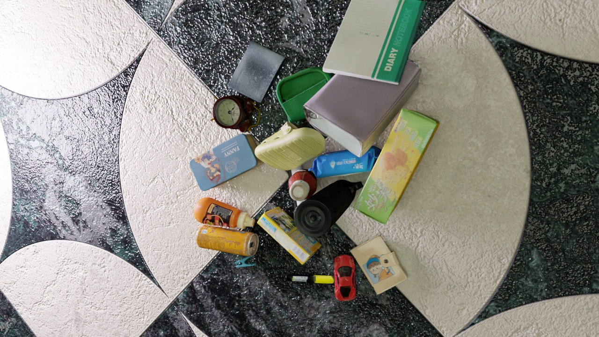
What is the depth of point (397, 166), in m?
0.805
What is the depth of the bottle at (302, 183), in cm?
86.8
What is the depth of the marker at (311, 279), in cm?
101.4
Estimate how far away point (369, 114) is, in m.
0.799
